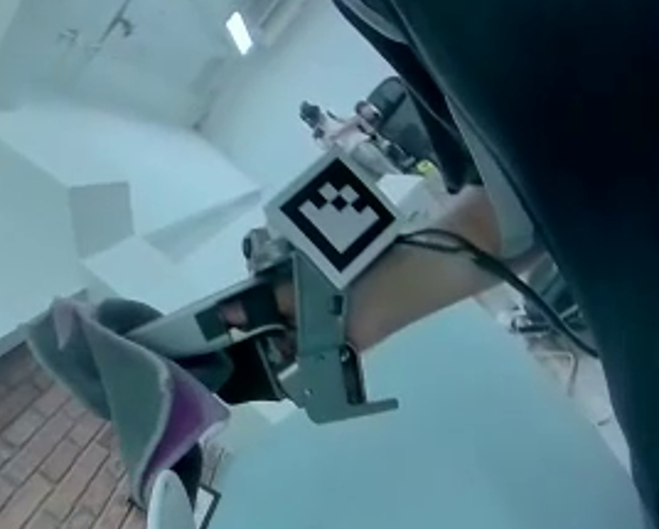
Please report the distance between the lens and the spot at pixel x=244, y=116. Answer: About 5155 millimetres
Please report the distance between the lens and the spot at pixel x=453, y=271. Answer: About 254 millimetres
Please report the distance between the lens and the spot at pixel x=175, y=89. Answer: About 4608 millimetres
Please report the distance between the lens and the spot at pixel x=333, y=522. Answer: About 526 millimetres
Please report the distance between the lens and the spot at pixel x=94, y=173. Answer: About 1060 millimetres
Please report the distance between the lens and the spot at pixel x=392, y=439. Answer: About 620 millimetres
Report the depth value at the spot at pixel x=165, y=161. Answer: About 2825 millimetres
